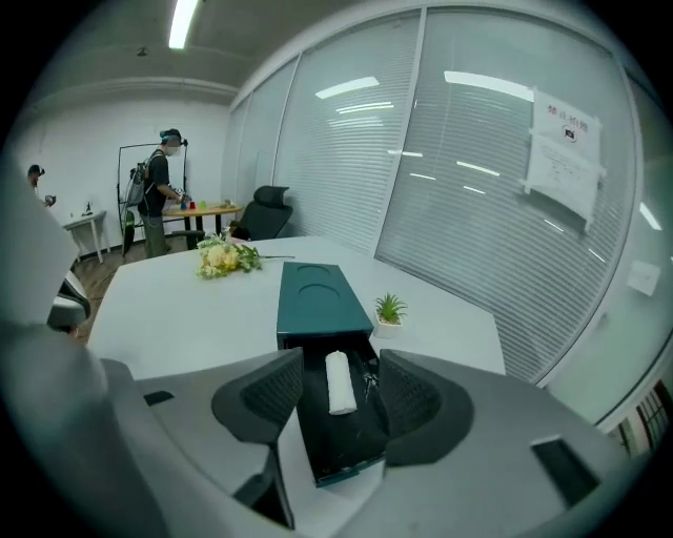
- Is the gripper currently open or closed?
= Open
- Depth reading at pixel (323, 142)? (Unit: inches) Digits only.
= 33.8
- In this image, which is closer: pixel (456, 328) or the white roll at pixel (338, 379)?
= white roll at pixel (338, 379)
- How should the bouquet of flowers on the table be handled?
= Gently by the stems, without crushing the blooms
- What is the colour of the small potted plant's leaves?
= Green
